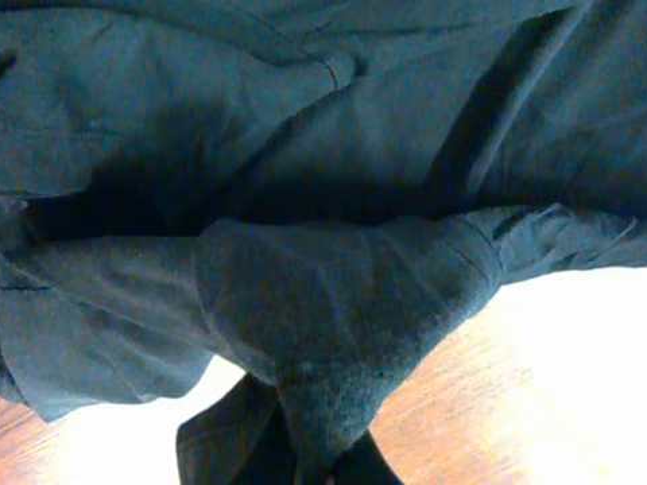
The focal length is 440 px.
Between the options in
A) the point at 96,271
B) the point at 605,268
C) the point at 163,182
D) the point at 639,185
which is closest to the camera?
the point at 96,271

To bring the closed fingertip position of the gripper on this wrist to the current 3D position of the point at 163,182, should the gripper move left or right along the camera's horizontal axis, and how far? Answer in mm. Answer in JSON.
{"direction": "left", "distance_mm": 71}

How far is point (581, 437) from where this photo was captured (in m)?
0.306

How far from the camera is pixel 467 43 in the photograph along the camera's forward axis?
0.201m

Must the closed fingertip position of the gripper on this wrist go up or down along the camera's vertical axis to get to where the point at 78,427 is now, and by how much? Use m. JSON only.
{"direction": "down", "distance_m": 0.070}

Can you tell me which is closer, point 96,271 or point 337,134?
point 96,271

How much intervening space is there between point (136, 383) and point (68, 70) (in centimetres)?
13.7

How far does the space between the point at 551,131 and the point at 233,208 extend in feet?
0.540

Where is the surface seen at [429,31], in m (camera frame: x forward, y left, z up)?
(0.194, -0.047, 0.094)

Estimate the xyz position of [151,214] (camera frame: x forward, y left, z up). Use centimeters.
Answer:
(20.4, 8.1, 1.3)

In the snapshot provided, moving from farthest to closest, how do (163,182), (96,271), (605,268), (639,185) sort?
(605,268), (639,185), (163,182), (96,271)

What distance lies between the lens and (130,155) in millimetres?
190

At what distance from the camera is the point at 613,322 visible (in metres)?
0.273

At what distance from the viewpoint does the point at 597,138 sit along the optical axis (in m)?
0.226

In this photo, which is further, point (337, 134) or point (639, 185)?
point (639, 185)

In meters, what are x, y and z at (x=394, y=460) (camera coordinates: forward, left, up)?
(0.286, -0.046, -0.143)

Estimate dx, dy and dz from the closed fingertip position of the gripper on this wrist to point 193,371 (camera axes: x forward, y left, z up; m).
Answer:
(0.112, 0.060, -0.027)

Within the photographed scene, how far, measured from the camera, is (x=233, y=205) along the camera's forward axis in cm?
21.0

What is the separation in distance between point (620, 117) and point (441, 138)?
0.096 m

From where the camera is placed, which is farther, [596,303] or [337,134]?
[596,303]

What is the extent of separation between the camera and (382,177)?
0.216 meters

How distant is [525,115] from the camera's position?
217mm

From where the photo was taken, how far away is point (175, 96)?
18.5 centimetres

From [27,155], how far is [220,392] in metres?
0.154

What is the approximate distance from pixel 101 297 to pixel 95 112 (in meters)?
0.076

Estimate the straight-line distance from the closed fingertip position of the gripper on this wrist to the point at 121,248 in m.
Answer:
0.118

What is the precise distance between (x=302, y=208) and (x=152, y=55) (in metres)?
0.092
